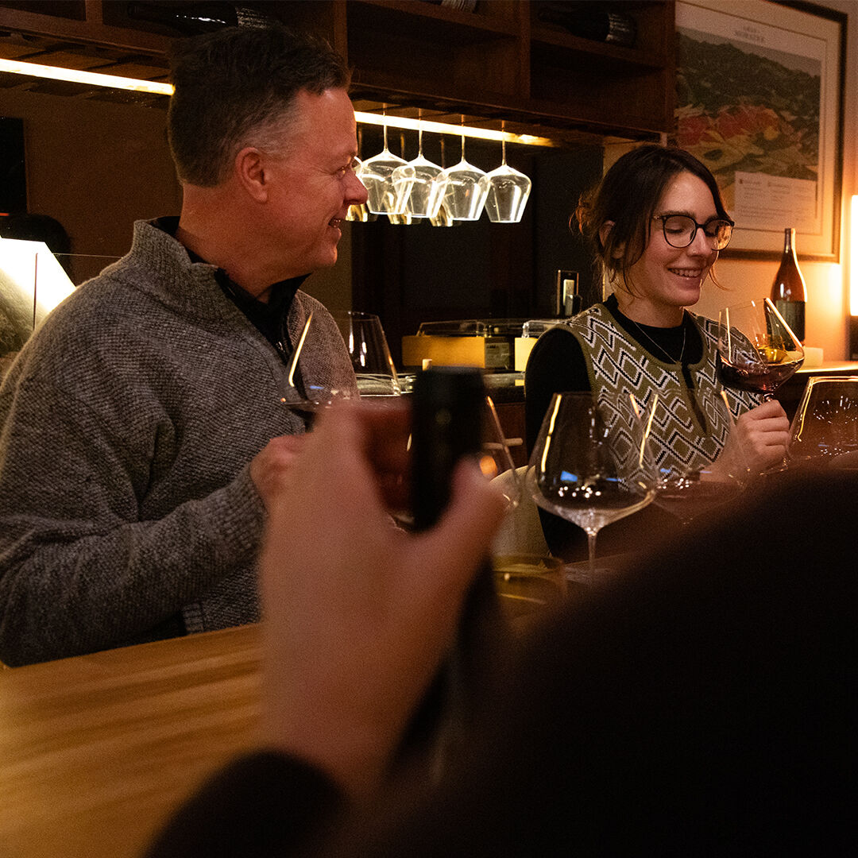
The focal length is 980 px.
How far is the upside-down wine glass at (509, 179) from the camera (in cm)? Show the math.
Edge pixels: (504, 122), (496, 223)
True span ~ 33.7 cm
Span in pixels = sqrt((504 - 496)**2 + (223 - 122)**2) = 101 px
Depth = focal length * true span / span in pixels = 980 * 33.7 / 101 = 327.0 cm
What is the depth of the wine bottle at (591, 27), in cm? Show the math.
Edge pixels: (533, 8), (636, 31)
True span ~ 39.0 cm
Span in pixels = sqrt((636 - 533)**2 + (31 - 8)**2) = 106 px
Depth = focal length * true span / span in pixels = 980 * 39.0 / 106 = 360.6 cm
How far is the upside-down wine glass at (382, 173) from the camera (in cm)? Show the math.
Edge pixels: (384, 123), (385, 214)
True span ~ 27.4 cm
Span in pixels = sqrt((385 - 384)**2 + (214 - 123)**2) = 91 px
Depth = focal length * true span / span in pixels = 980 * 27.4 / 91 = 295.1 cm
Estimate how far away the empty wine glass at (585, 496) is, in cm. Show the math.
Edge pixels: (591, 394), (591, 579)
True span ~ 17.2 cm
Span in pixels = 579 - 394 = 185 px
Depth = focal length * true span / span in pixels = 980 * 17.2 / 185 = 91.1 cm
